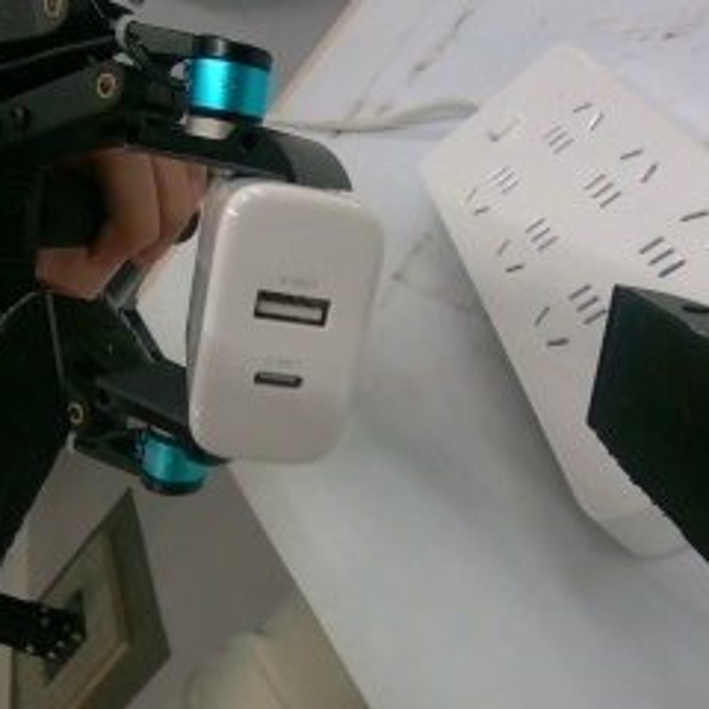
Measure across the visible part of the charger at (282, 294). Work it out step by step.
Real size ≈ 4.7 cm
Opposite edges: (258, 458), (299, 187)
Apparent size = √((299 - 258)² + (458 - 187)²) = 274 px
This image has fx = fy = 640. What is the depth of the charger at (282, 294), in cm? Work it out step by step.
Distance = focal length × real size / apparent size = 640 × 4.7 / 274 = 11.0 cm
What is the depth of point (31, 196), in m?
0.165
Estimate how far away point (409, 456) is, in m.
0.272
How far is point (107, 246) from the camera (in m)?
0.207
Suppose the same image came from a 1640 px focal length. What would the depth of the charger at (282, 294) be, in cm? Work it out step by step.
Distance = focal length × real size / apparent size = 1640 × 4.7 / 274 = 28.1 cm
